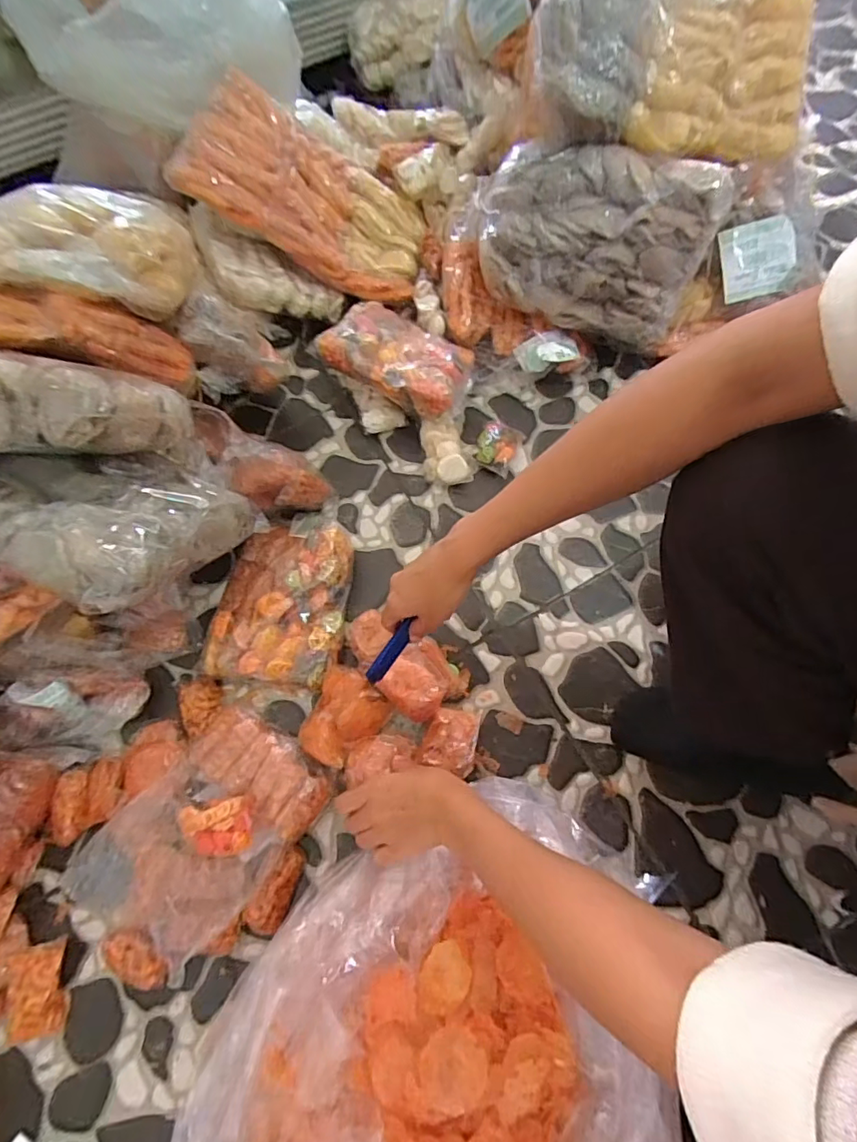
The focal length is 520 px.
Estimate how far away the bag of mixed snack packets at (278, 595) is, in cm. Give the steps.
Edges: (278, 527), (278, 686)
True size ≈ 18.8 cm
Size in the image = 686 - 527 = 159 px
Depth = focal length · true size / size in the image = 520 · 18.8 / 159 = 61.5 cm
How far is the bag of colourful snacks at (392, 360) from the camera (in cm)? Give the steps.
Edges: (333, 325), (461, 401)
True size ≈ 20.4 cm
Size in the image = √((461 - 333)² + (401 - 325)²) = 149 px
Depth = focal length · true size / size in the image = 520 · 20.4 / 149 = 71.2 cm
